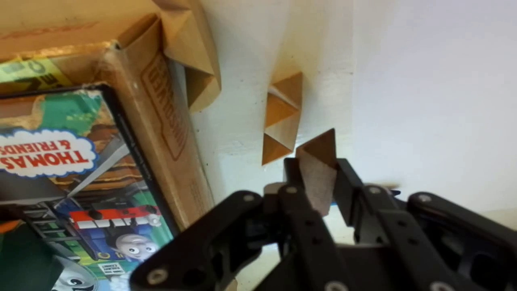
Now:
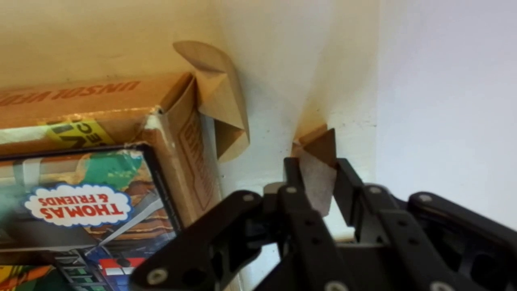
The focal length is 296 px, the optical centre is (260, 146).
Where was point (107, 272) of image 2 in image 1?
[80, 226]
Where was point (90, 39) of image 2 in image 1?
out of view
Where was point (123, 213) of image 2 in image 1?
[89, 161]
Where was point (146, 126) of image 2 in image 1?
[104, 64]
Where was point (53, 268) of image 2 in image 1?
[22, 223]
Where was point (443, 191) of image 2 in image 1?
[418, 142]
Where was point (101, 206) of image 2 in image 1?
[64, 153]
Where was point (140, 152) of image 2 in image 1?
[98, 92]
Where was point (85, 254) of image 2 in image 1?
[55, 207]
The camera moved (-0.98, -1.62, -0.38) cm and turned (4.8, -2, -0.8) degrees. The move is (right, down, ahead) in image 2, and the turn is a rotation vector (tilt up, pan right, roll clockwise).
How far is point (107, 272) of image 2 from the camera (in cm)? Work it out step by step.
Match in image 1: (80, 226)
Lens distortion: small
Corrected for the turn = (80, 226) rotated by (-4.8, 2, 0.8) degrees = (88, 249)
Shift in y = 249 - 272 = -23 px
Pixels from centre = 249 - 146 = 103 px
Depth = (focal length * move down - pixels from centre * move ahead) / shift = (296 * (-1.62) - 103 * (-0.38)) / (-23) = (-479.52 - (-39.14)) / (-23) = -440.38 / (-23) = 19.1 cm
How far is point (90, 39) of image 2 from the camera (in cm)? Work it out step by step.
Match in image 1: out of view, so can't triangulate
Depth by eye ~ 16.8 cm
